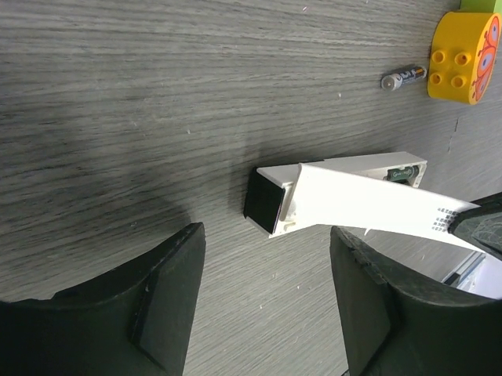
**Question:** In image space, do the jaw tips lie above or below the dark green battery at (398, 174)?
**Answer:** The jaw tips appear below the dark green battery at (398, 174) in the image.

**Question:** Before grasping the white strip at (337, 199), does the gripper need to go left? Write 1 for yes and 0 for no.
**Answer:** 0

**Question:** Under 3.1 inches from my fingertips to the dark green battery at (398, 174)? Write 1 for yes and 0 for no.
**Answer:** 0

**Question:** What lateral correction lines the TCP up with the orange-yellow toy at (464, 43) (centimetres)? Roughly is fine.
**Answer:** Compared with the fingertips, the orange-yellow toy at (464, 43) sits off to the side by 13 centimetres right.

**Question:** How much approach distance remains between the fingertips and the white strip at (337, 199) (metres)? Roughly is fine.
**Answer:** The forward distance from the fingertips along the gripper's pointing direction to the white strip at (337, 199) is 0.02 metres.

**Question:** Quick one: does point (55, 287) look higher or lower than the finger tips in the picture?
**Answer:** Point (55, 287) is lower in the picture.

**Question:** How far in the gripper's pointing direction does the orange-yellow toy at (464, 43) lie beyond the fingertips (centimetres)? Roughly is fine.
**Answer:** The gripper's remaining advance to be level with the orange-yellow toy at (464, 43) is 14 centimetres.

